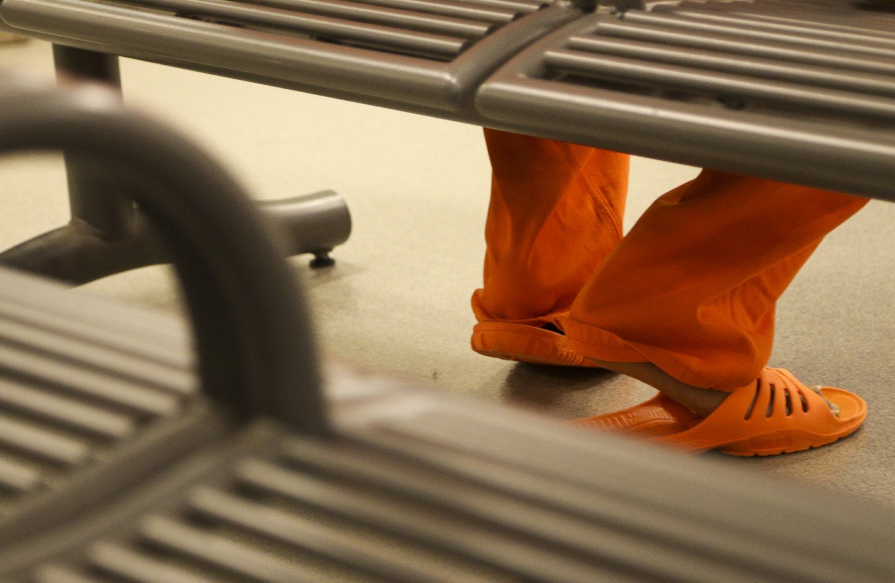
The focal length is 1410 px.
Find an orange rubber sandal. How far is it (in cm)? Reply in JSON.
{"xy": [772, 418], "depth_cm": 141.2}
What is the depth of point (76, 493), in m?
0.835
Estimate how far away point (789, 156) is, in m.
0.968
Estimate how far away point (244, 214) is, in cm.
81.3
